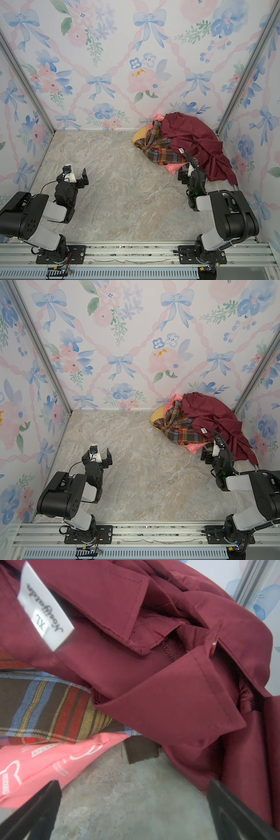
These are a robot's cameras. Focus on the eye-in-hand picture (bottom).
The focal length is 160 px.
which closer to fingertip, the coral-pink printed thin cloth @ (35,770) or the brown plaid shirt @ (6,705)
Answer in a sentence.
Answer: Considering the coral-pink printed thin cloth @ (35,770) and the brown plaid shirt @ (6,705), the one nearest the gripper tips turns out to be the coral-pink printed thin cloth.
